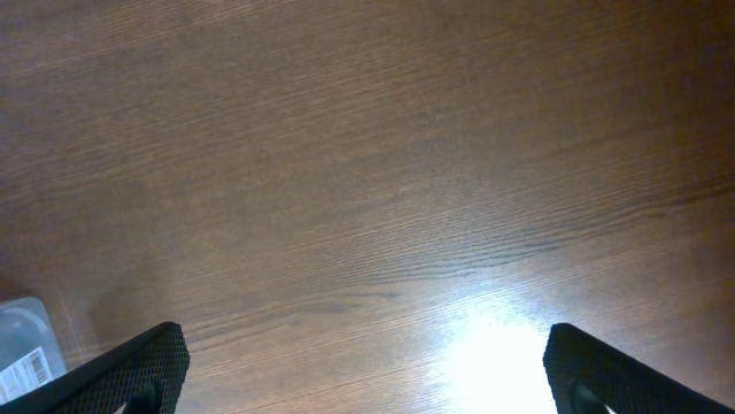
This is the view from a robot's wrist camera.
Input: fingertips to the barcode label located at <26, 374>, forward component along the tool axis only?
(A) 14.1cm
(B) 1.5cm
(C) 3.2cm
(D) 6.7cm
Output: A
Input: What lateral correction lines the TCP up with the barcode label located at <26, 374>?
(A) left: 27.2cm
(B) right: 27.2cm
Output: A
